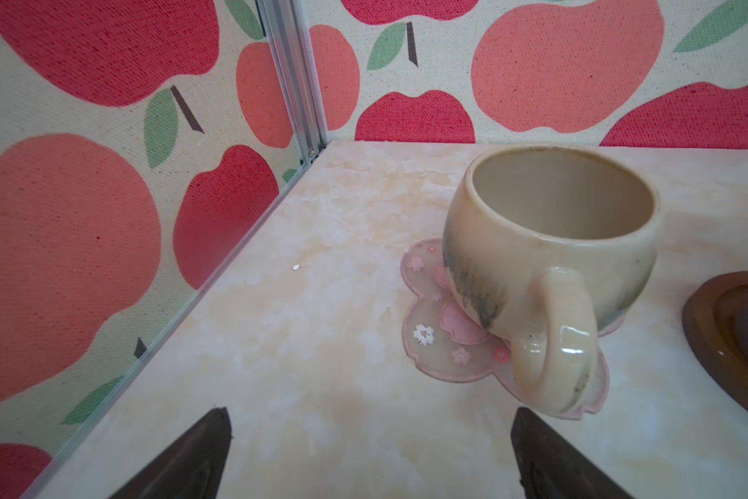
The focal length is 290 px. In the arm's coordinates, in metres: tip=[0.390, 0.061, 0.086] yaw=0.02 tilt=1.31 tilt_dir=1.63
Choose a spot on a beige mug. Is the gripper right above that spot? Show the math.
Beige mug: at (545, 252)
Where the gripper would land: (387, 486)
Gap right in the picture ~ 0.077 m
Gap up in the picture ~ 0.054 m
Picture right, in the arm's axes = (cos(yaw), sin(yaw)) = (cos(0.02), sin(0.02)) = (1.000, 0.020)
Picture up, in the arm's axes = (-sin(yaw), cos(yaw)) = (-0.020, 1.000)
Move = gap right * picture right + gap up * picture up = 0.077 * (1.000, 0.020) + 0.054 * (-0.020, 1.000) = (0.076, 0.056) m
Target = tip + move = (0.390, 0.061) + (0.076, 0.056) = (0.466, 0.117) m
Length of the move = sqrt(0.076**2 + 0.056**2) = 0.094 m
Lined up (within 0.02 m)? 0.094 >= 0.02, so no
